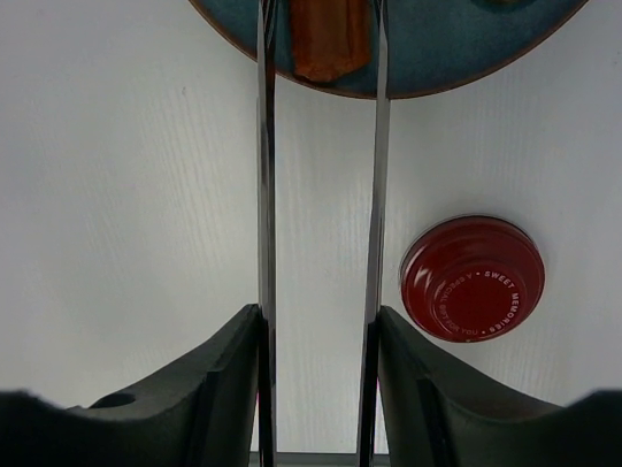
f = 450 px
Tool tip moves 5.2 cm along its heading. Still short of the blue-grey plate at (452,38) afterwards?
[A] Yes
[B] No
A

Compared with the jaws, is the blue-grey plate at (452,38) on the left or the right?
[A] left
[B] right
B

